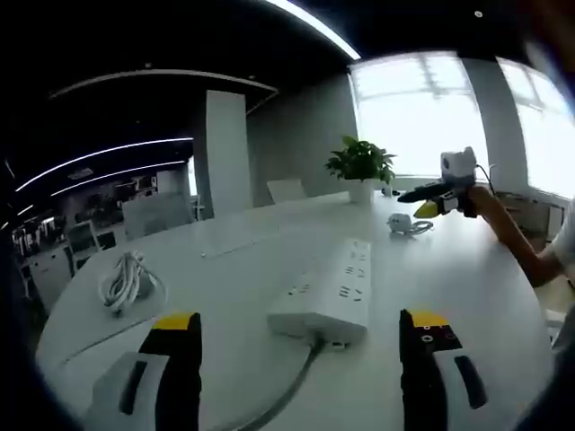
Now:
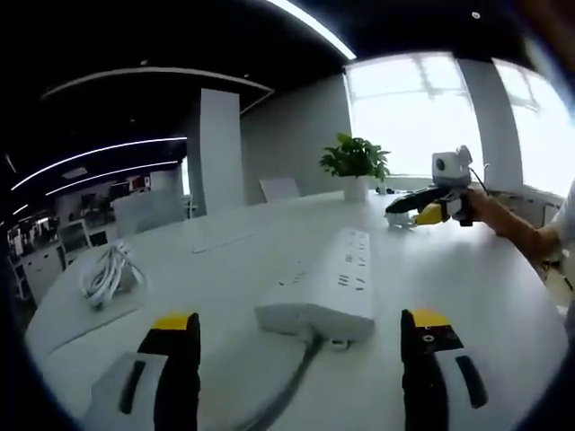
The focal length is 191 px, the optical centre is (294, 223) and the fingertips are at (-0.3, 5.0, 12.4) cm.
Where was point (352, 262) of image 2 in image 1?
[353, 272]
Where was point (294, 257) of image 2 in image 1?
[300, 264]
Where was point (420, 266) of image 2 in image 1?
[419, 274]
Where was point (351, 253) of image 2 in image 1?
[353, 263]
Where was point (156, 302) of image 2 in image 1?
[175, 308]
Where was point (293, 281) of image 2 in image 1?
[299, 291]
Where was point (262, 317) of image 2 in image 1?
[272, 323]
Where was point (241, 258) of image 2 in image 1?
[251, 264]
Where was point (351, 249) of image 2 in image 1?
[353, 259]
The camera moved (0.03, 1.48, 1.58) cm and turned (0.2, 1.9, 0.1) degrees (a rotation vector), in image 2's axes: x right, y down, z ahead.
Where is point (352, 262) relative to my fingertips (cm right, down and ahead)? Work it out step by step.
Match in image 1: (353, 272)
Lens distortion: too large to triangulate
Estimated depth ≈ 18.3 cm
Right of the camera ≈ 5.8 cm
Down from the camera ≈ 4.0 cm
Offset = (right, down, depth) - fingertips = (5.8, 4.0, 18.3) - (-0.3, 5.0, 12.4) = (6.1, -1.0, 5.9) cm
If I closed now, would that point be between the fingertips? no
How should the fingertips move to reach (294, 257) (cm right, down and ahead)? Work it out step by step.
Match in image 1: (300, 264)
Lens distortion: small
With the camera's turn undone = (300, 264) rotated by (-0.2, -1.9, -0.1) degrees = (294, 265)
Parallax in y = 265 - 257 = 8 px, too small to triangulate
Estimated depth ≈ 29.1 cm
Right of the camera ≈ -0.1 cm
Down from the camera ≈ 5.3 cm
Offset = (right, down, depth) - fingertips = (-0.1, 5.3, 29.1) - (-0.3, 5.0, 12.4) = (0.2, 0.3, 16.7) cm
If I closed now, would that point be between the fingertips? no
